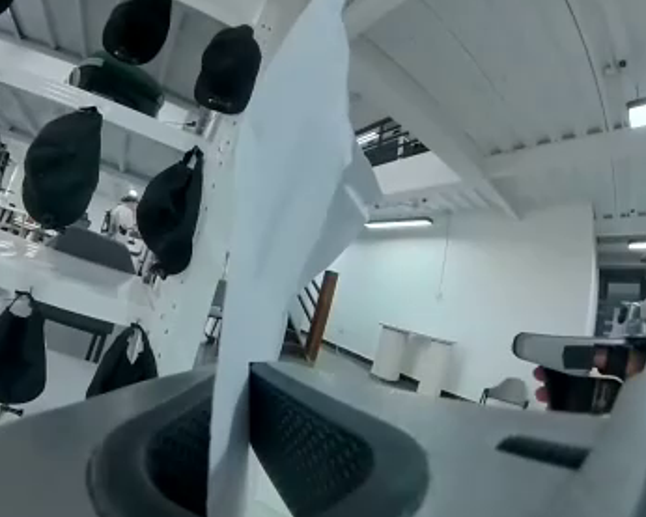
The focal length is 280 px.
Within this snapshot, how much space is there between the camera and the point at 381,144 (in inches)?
158.94

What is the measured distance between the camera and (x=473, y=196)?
11.956ft

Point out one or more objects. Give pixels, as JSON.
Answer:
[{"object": "sheet", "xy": [282, 202]}]

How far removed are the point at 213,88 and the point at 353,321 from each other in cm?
457.7

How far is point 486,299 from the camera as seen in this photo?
365.1 centimetres

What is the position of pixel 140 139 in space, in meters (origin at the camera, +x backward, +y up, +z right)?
(-0.511, 0.273, -0.402)

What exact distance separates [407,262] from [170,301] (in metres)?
4.265

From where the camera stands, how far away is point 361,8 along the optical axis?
4.174ft

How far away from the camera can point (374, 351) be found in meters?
4.466

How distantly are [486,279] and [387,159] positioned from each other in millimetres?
2081

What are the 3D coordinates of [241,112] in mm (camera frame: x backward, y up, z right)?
(-633, 370, -191)

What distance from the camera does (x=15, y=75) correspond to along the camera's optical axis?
28.0 cm

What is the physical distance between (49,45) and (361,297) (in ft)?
15.868

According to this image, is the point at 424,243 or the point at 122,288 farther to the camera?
the point at 424,243

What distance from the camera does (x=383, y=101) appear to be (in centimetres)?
188.9

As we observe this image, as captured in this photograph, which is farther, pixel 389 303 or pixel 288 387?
pixel 389 303

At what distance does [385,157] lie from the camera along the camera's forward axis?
157.14 inches
